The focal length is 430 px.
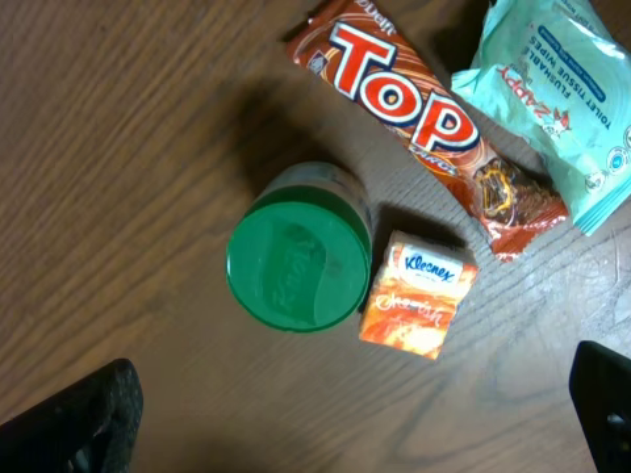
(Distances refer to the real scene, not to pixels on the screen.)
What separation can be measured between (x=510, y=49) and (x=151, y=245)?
24.2 centimetres

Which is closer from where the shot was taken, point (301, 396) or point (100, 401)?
point (100, 401)

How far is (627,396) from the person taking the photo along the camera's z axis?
73 millimetres

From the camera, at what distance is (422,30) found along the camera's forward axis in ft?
0.728

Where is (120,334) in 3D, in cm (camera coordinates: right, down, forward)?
(-14.2, 7.2, 32.3)

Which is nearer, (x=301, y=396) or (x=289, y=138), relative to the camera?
(x=289, y=138)

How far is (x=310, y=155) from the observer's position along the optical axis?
0.839ft

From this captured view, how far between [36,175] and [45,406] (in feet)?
0.836

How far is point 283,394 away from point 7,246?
22.0cm

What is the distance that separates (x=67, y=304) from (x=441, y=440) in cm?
29.6

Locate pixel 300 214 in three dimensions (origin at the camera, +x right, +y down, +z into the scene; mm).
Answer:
(-6, -9, 181)

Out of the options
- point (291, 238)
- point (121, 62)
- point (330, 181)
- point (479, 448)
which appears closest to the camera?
point (291, 238)

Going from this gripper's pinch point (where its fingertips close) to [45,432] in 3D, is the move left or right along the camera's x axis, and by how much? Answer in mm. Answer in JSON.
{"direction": "left", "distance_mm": 50}

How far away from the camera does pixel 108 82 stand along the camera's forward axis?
0.837 ft

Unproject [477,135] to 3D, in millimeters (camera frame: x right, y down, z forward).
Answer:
(85, -53, 216)

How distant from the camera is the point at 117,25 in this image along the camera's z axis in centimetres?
24.3

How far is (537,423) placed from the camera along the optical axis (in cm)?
30.8

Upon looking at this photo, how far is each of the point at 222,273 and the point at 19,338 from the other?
0.571ft

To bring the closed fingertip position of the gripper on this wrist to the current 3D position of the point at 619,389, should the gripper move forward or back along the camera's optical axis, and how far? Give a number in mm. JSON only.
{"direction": "back", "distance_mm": 19}

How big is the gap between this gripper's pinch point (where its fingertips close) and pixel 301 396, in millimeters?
246

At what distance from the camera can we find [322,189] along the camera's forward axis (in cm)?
19.7

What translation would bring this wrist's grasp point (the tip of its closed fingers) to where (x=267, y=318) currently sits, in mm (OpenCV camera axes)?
(-28, 4, 106)

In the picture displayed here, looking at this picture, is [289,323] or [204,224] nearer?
[289,323]

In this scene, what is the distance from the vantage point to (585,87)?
0.630 feet

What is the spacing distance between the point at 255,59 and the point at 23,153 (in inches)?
6.36

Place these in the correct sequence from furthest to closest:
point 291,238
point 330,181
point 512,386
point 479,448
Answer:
point 479,448 → point 512,386 → point 330,181 → point 291,238

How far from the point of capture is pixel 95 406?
83 mm
